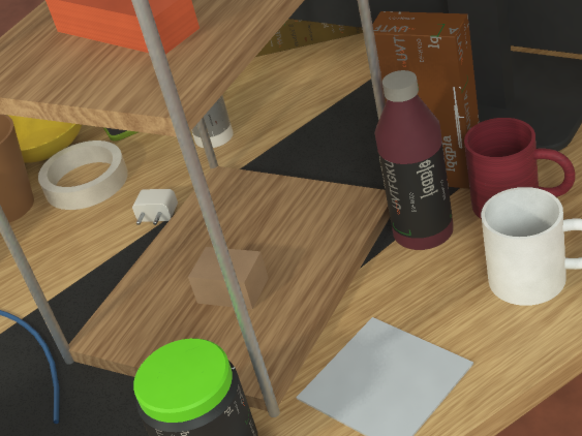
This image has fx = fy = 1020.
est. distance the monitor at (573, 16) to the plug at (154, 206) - 47.0 centimetres.
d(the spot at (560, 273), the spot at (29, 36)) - 48.4 centimetres.
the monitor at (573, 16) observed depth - 101.6 centimetres.
